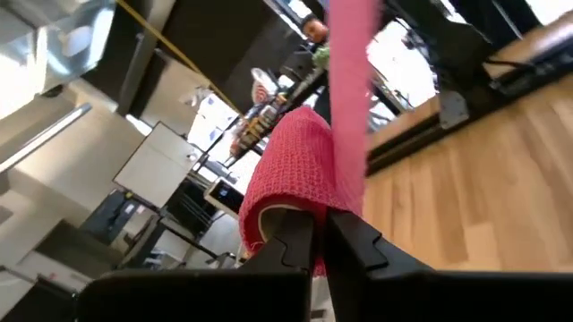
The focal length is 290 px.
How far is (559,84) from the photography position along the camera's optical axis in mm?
449

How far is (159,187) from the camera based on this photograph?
4.239m

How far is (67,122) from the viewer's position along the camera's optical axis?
11.674 feet

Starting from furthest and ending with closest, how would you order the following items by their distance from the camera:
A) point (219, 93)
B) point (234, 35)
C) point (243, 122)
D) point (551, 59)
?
point (219, 93) → point (234, 35) → point (243, 122) → point (551, 59)

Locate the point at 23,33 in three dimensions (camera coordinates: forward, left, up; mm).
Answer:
(2525, 2335, 1150)

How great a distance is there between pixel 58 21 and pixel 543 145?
12.215ft

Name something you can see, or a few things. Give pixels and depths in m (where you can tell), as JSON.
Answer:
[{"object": "strip", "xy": [352, 72]}, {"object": "bandage", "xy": [294, 168], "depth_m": 0.105}]

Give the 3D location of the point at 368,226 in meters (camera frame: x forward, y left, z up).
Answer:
(0.079, -0.022, -0.017)

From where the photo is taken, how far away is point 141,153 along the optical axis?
4282 mm

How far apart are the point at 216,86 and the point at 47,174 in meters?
2.511

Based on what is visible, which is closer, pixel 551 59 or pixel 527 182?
pixel 527 182

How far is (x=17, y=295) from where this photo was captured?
10.869 ft

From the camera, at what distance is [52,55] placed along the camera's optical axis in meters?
3.044

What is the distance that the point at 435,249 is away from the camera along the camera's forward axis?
1.463 feet

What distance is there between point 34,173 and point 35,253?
3.381 feet

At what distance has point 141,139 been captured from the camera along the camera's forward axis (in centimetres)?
446.9

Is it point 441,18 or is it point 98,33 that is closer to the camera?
point 441,18

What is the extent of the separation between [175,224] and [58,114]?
2.265 meters
